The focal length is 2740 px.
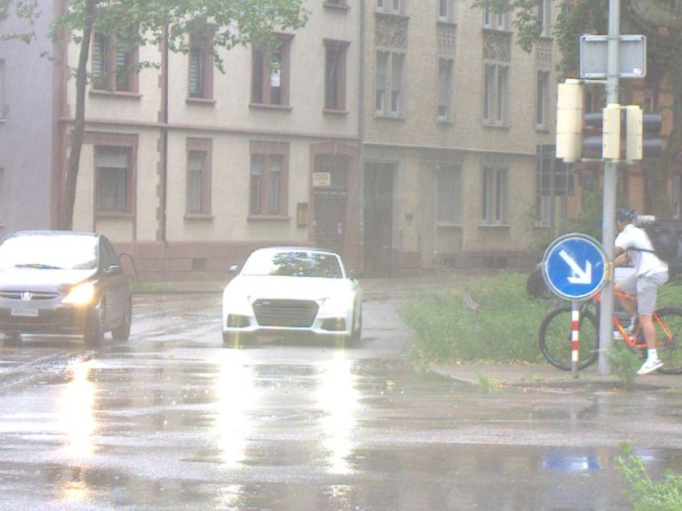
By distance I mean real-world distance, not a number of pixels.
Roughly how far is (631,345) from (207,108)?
4911 centimetres

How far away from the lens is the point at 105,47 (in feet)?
242

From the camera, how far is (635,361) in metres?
27.2

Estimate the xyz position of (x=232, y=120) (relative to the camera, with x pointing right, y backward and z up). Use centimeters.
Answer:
(-315, -7930, 389)

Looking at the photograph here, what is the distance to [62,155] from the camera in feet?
237

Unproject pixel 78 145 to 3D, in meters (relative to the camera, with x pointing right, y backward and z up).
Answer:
(-6.98, -72.81, 2.91)

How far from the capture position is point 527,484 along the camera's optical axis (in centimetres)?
2766

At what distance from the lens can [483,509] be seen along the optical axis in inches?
1087

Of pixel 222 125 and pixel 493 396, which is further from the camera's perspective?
pixel 222 125

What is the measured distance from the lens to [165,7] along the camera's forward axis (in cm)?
6224

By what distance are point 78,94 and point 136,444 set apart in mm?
55924

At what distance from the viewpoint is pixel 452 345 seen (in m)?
32.9

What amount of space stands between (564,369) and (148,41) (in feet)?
120

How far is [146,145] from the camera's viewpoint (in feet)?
249

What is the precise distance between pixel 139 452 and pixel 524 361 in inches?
648

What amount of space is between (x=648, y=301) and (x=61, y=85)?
43.1 m

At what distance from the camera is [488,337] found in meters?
32.7

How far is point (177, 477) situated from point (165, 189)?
6114cm

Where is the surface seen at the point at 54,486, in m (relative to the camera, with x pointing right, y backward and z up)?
(-1.50, -14.29, -1.20)
